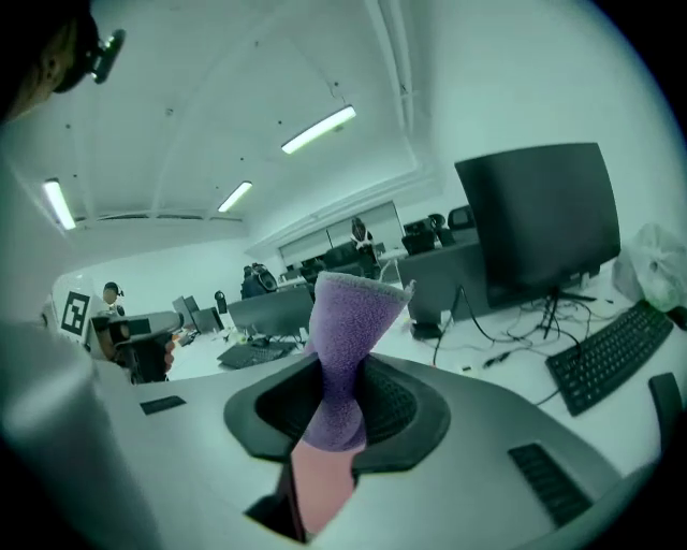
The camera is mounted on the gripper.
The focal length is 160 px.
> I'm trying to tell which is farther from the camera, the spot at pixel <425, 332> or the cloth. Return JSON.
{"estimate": "spot at pixel <425, 332>"}
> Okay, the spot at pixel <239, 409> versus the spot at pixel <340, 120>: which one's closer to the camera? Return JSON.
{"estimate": "spot at pixel <239, 409>"}
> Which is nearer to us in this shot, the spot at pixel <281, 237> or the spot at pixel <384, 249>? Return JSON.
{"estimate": "spot at pixel <384, 249>"}
